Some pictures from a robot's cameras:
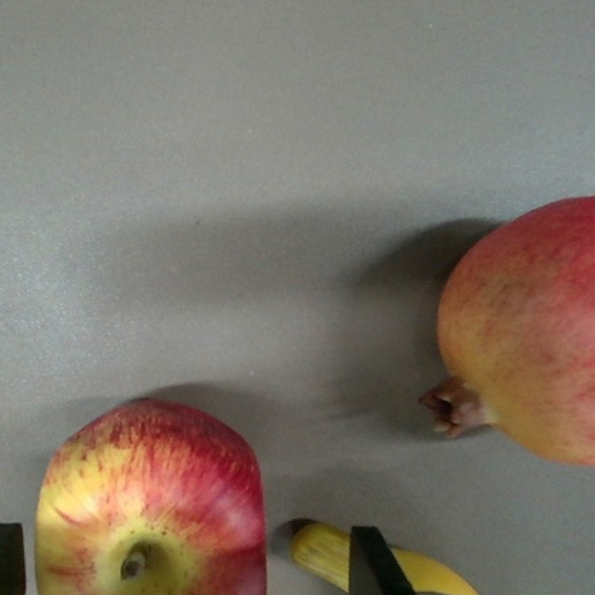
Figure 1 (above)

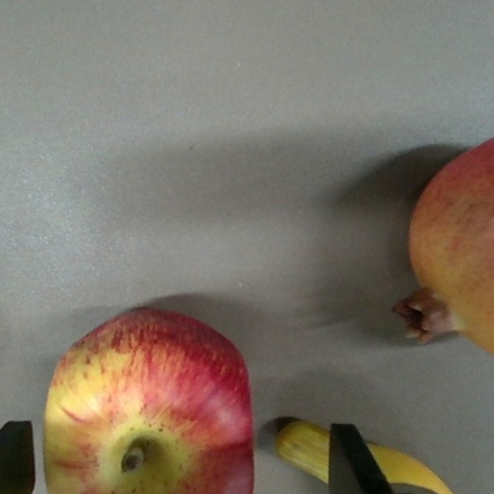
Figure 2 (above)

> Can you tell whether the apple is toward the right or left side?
left
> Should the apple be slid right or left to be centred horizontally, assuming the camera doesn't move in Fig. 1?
right
